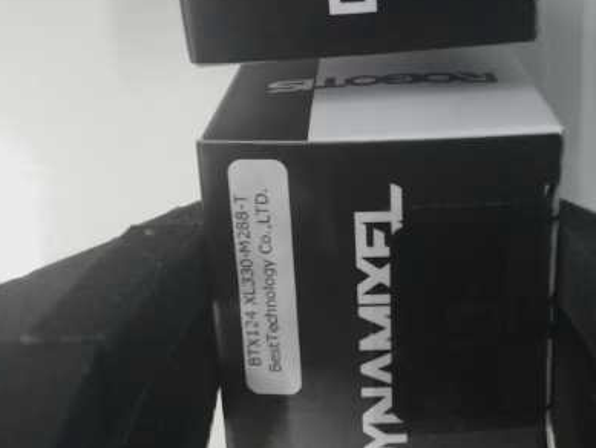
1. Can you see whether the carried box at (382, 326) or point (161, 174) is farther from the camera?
point (161, 174)
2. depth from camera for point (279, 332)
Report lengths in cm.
roughly 13.3 cm
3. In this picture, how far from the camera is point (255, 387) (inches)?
roughly 5.4 in
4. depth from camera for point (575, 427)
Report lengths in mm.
roughly 123 mm
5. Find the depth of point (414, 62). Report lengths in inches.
roughly 6.2 in
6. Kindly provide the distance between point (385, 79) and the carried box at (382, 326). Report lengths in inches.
roughly 1.6 in
